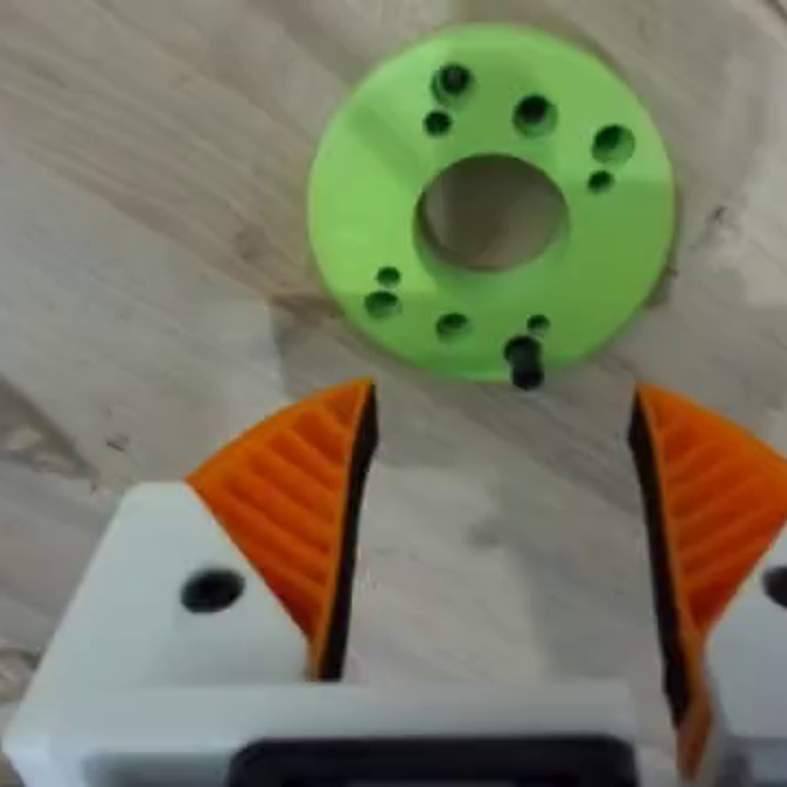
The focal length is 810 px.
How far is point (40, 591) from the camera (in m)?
0.277
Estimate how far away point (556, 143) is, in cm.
18.0
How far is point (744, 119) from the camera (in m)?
0.197
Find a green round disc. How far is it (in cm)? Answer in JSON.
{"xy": [490, 90], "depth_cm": 17.3}
